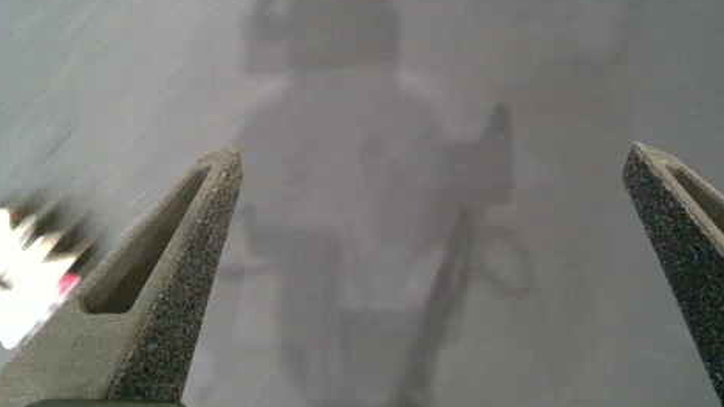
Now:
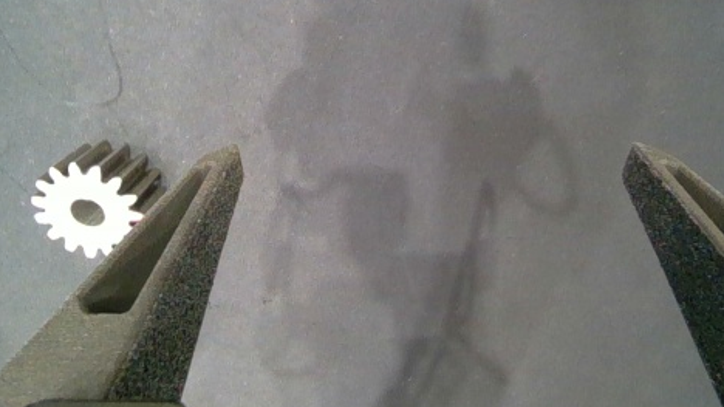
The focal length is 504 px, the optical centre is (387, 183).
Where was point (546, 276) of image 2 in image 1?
[511, 363]
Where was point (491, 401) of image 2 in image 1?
out of view
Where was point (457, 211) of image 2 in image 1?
[425, 292]
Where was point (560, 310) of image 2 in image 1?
[523, 400]
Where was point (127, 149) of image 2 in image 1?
[59, 208]
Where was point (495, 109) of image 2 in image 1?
[472, 188]
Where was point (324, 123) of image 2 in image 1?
[292, 192]
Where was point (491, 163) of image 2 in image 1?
[463, 243]
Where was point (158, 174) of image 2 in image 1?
[94, 240]
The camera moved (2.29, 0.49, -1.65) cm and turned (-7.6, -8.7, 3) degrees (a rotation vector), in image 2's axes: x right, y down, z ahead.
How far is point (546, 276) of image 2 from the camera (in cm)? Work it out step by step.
In image 1: (511, 363)
Lens distortion: small
With the camera's turn undone = (511, 363) rotated by (7.6, 8.7, -3) degrees = (597, 289)
Shift in x = 597 - 546 = 51 px
Pixels from centre = 597 - 387 = 210 px
Depth = (focal length × move right - pixels from centre × move ahead) / shift = (504 × 2.29 - 210 × (-1.65)) / 51 = (1154.16 - (-346.5)) / 51 = 1500.66 / 51 = 29.4 cm
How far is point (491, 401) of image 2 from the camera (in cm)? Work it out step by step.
In image 1: out of view, so can't triangulate
Estimated depth ≈ 33.8 cm
